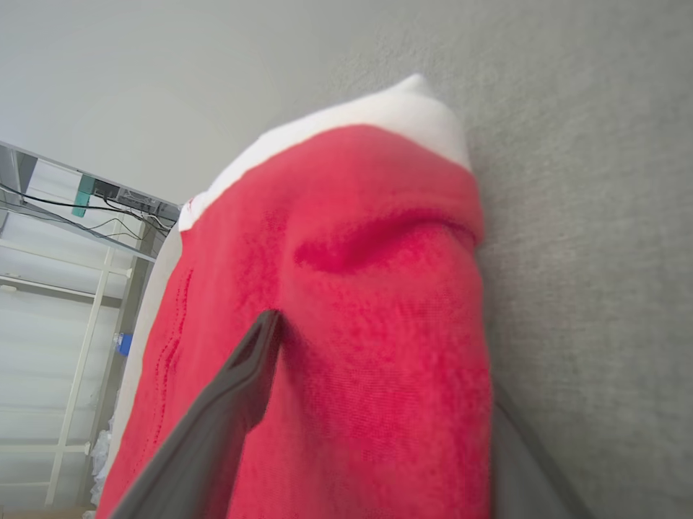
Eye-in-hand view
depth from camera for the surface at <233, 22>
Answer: 52.8 cm
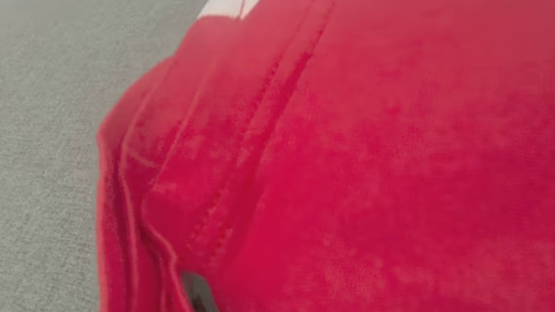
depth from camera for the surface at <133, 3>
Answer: 27.5 cm
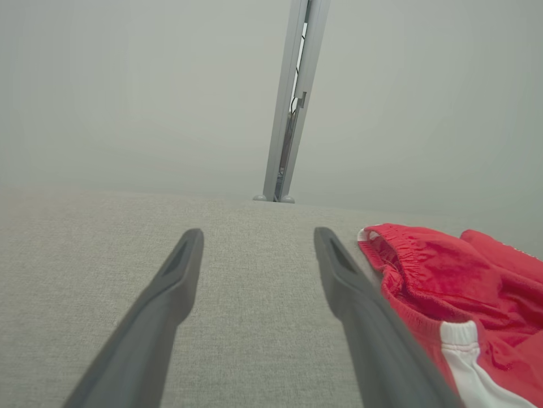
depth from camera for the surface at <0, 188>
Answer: 36.5 cm
